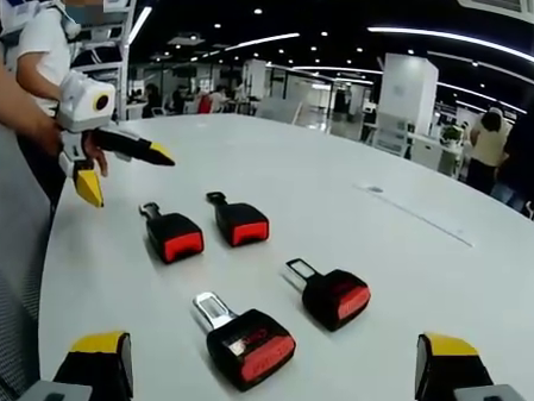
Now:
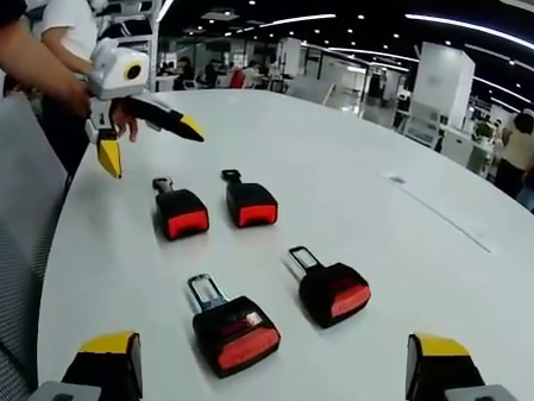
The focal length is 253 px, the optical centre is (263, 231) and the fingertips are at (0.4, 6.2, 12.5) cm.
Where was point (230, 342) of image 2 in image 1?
[248, 354]
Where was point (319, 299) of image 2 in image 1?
[322, 305]
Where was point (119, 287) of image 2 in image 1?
[121, 312]
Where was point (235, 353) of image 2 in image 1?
[255, 364]
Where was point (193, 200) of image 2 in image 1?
[185, 223]
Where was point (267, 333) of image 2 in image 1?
[283, 341]
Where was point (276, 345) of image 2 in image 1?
[292, 352]
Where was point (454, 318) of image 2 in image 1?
[450, 310]
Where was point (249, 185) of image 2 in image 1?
[236, 205]
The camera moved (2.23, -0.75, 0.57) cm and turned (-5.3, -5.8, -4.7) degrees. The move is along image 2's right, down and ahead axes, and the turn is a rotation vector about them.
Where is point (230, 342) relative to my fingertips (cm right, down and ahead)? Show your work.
Same point in image 1: (248, 354)
Lens distortion: large, but it mostly cancels out here
Without the rotation = (248, 354) rotated by (5.3, 5.8, 4.7) degrees = (265, 325)
Parallax in x = 265 - 230 = 35 px
Pixels from centre = 265 - 263 = 2 px
Depth = (focal length · move right - pixels from centre · move ahead) / parallax = (253 · 2.23 - 2 · 0.57) / 35 = (564.19 - 1.14) / 35 = 563.05 / 35 = 16.1 cm
Right of the camera ≈ -2.3 cm
Down from the camera ≈ 7.6 cm
From the fingertips = (right, down, depth) - fingertips = (-2.3, 7.6, 16.1) - (0.4, 6.2, 12.5) = (-2.7, 1.4, 3.6) cm
Between the fingers? no
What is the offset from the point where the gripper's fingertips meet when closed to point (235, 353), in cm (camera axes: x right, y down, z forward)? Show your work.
Same point in image 1: (255, 364)
Lens distortion: large, but it mostly cancels out here
Without the rotation = (255, 364) rotated by (5.3, 5.8, 4.7) degrees = (271, 335)
Parallax in x = 271 - 235 = 36 px
Pixels from centre = 271 - 263 = 8 px
Depth = (focal length · move right - pixels from centre · move ahead) / parallax = (253 · 2.23 - 8 · 0.57) / 36 = (564.19 - 4.56) / 36 = 559.63 / 36 = 15.5 cm
Right of the camera ≈ -1.9 cm
Down from the camera ≈ 8.2 cm
From the fingertips = (right, down, depth) - fingertips = (-1.9, 8.2, 15.5) - (0.4, 6.2, 12.5) = (-2.3, 2.0, 3.0) cm
Between the fingers? no
